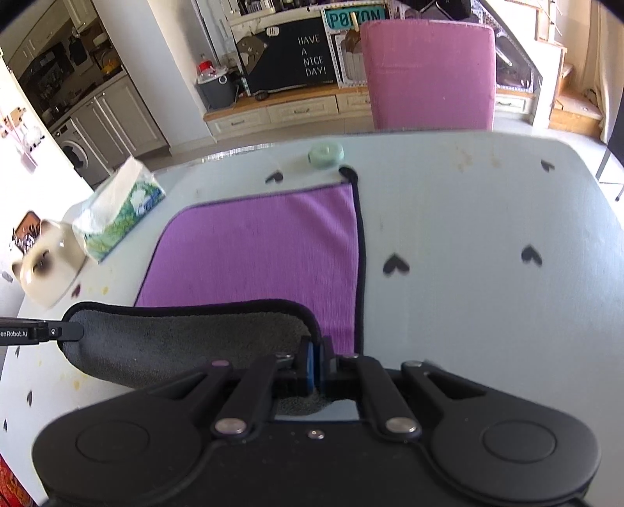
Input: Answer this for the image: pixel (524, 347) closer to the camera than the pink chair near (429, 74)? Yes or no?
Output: yes
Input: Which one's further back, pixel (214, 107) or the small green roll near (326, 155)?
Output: pixel (214, 107)
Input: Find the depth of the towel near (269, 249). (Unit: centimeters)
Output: 32.9cm
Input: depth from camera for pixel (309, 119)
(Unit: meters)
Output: 1.824m
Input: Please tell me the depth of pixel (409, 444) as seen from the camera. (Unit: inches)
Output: 2.0in
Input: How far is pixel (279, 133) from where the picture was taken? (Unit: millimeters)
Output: 1861mm
